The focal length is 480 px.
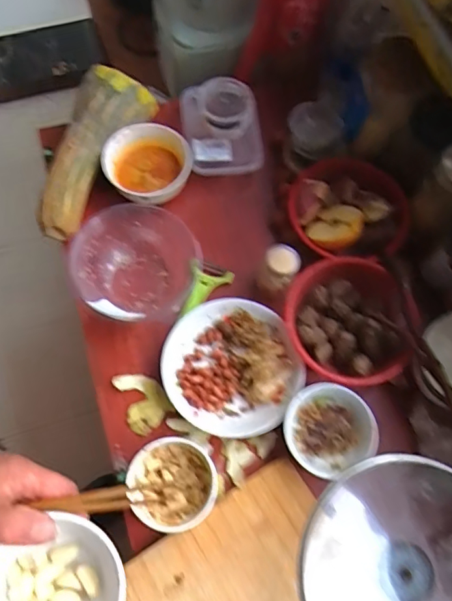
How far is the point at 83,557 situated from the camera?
379 millimetres

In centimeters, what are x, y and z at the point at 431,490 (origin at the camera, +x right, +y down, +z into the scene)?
(27.4, 25.4, 63.5)

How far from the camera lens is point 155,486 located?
60.4 cm

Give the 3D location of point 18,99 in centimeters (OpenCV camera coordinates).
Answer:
(-76.9, -74.7, 178.5)

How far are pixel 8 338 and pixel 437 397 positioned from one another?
5.214 feet

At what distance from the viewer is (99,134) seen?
0.74 metres

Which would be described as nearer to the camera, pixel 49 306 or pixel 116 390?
pixel 116 390

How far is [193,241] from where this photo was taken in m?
0.72

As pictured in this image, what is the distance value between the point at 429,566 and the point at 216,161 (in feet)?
2.08

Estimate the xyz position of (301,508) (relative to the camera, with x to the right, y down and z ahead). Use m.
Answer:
(0.096, 0.263, 0.599)

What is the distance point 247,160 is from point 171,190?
0.464ft

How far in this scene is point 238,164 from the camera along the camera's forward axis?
0.78m

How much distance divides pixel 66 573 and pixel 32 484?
0.243 feet

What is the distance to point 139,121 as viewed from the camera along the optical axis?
755 mm

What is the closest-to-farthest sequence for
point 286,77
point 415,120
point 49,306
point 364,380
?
point 364,380 → point 415,120 → point 286,77 → point 49,306

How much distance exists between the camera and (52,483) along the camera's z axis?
383 mm

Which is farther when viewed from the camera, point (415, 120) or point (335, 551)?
point (415, 120)

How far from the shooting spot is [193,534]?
1.928 feet

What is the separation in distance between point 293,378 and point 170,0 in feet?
2.44

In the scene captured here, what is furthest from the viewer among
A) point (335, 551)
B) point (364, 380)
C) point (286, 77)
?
point (286, 77)

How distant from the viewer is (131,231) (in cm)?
71.4

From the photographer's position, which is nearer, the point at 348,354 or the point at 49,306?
the point at 348,354

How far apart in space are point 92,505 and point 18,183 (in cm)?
146.3
